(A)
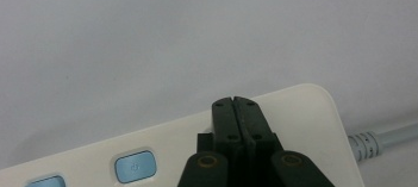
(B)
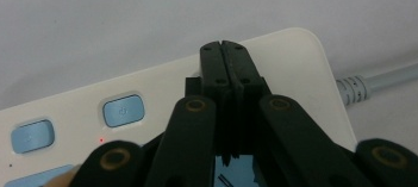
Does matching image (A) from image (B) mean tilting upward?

yes

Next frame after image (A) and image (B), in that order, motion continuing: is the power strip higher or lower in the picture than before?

higher

